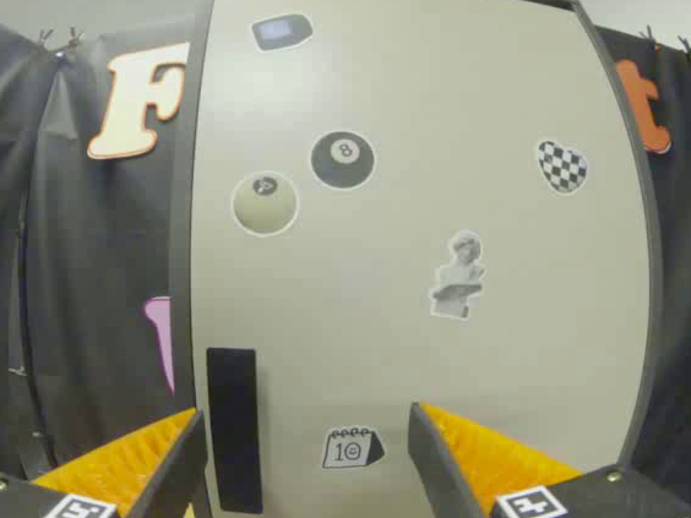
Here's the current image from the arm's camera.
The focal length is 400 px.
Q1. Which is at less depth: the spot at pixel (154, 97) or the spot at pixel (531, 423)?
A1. spot at pixel (531, 423)

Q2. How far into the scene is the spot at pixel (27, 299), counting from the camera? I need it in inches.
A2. 23.0

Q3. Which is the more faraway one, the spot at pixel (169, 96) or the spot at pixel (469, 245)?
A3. spot at pixel (169, 96)

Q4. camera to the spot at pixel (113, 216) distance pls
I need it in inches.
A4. 24.3

